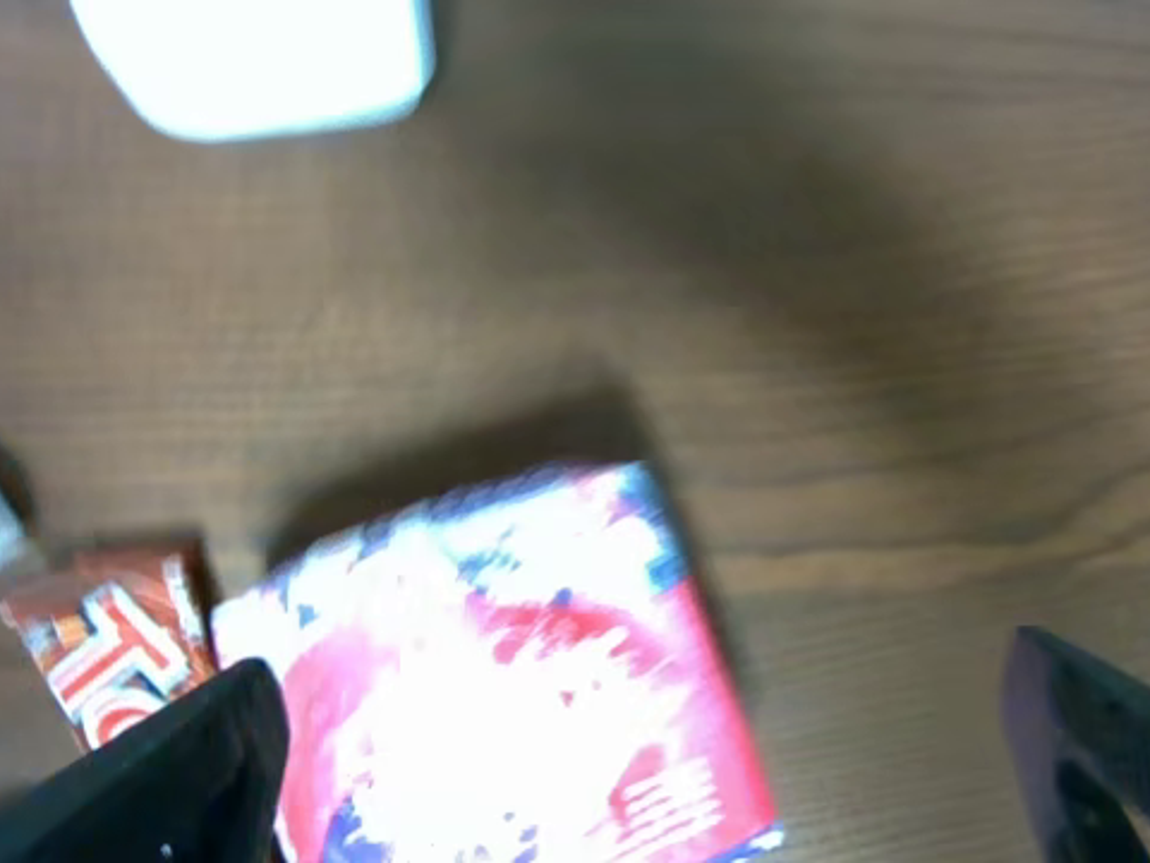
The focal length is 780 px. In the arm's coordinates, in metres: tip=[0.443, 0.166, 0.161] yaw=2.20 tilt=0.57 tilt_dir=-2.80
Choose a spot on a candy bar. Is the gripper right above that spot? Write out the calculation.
Candy bar: at (106, 619)
Spot straight below the gripper: (544, 604)
Offset right in the image ~ -0.125 m
Offset up in the image ~ -0.008 m
Image right, in the arm's axes = (cos(yaw), sin(yaw)) = (cos(2.20), sin(2.20)) = (-0.589, 0.808)
Image up, in the arm's axes = (-sin(yaw), cos(yaw)) = (-0.808, -0.589)
Move = offset right * image right + offset up * image up = -0.125 * (-0.589, 0.808) + (-0.008) * (-0.808, -0.589) = (0.080, -0.096) m
New position = tip + move = (0.443, 0.166) + (0.080, -0.096) = (0.523, 0.070) m
Length of the move = sqrt(0.080**2 + (-0.096)**2) = 0.125 m
Lined up (within 0.02 m)? 0.125 >= 0.02, so no
